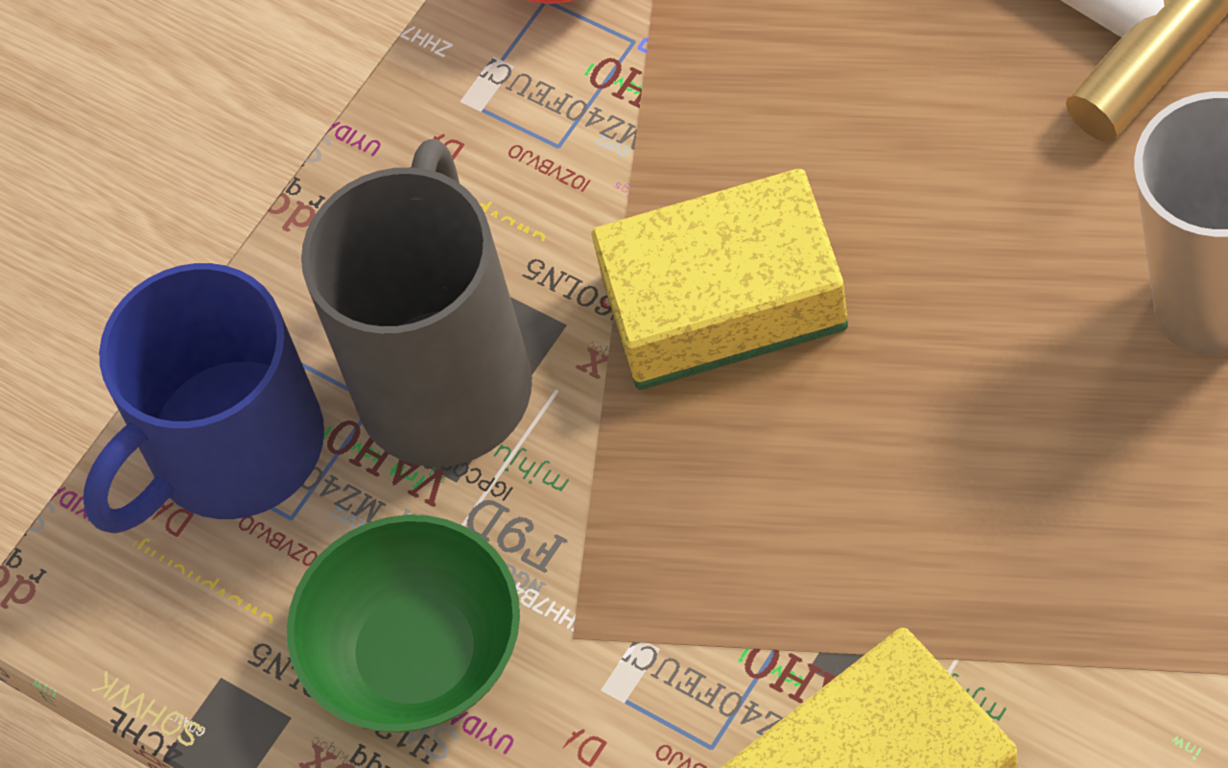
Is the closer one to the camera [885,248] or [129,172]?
[885,248]

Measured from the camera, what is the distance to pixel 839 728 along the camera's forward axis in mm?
1298

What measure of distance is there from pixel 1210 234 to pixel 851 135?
0.22m

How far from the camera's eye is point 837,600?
1.35m

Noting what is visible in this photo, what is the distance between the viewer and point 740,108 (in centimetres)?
146.9

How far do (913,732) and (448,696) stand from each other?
18.9 centimetres

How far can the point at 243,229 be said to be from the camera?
236.0cm

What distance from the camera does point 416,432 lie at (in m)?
1.38

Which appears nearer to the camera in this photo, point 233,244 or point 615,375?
point 615,375

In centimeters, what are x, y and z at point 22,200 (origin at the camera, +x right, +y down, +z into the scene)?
(-42.0, -13.1, 239.4)

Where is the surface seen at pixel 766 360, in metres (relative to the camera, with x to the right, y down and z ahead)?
(0.064, -0.010, 1.408)

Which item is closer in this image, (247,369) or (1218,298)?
(1218,298)

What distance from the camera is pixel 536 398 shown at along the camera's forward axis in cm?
141.3

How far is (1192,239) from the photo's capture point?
1.29 meters

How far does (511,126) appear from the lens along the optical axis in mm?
1479

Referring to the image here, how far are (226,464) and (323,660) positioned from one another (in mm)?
88

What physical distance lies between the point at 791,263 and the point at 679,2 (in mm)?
173
